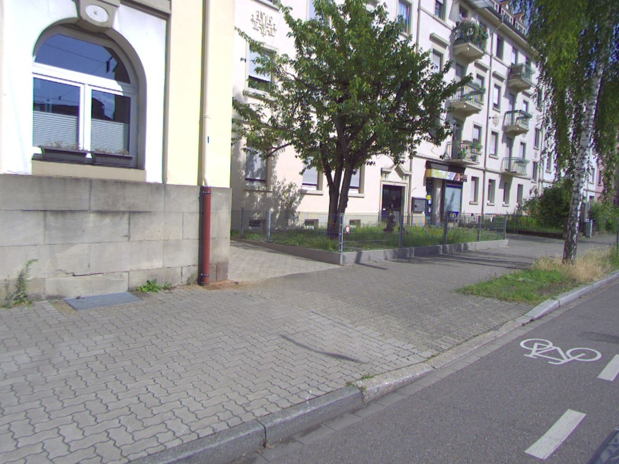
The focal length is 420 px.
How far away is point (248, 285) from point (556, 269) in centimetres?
715

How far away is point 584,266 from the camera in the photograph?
9.63 metres

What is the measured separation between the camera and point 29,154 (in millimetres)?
5361

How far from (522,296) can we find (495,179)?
25.7m

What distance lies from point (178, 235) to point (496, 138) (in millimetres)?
28975

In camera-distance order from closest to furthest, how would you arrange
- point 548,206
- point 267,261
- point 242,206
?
point 267,261 < point 242,206 < point 548,206

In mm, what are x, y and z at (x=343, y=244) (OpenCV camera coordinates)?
(885, 312, 11330)

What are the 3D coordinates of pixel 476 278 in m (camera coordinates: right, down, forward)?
(3.38, 0.91, 8.80)

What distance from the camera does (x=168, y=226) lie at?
6341 millimetres

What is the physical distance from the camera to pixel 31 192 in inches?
196

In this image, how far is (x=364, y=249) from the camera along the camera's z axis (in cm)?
1015

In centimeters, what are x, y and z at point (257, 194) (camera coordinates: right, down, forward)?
(-190, -133, 1528)

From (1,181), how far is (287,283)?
433 centimetres

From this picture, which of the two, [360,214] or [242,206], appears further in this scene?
[360,214]

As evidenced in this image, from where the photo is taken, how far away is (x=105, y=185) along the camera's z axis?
5.63 meters

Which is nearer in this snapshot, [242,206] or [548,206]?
[242,206]

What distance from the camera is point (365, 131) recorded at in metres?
12.0

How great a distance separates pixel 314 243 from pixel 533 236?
613 inches

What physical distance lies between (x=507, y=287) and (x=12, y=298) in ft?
25.7

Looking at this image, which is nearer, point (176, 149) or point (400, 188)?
point (176, 149)

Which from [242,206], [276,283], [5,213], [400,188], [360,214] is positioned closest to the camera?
[5,213]

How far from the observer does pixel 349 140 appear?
1226 centimetres

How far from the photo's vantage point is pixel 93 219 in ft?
18.2
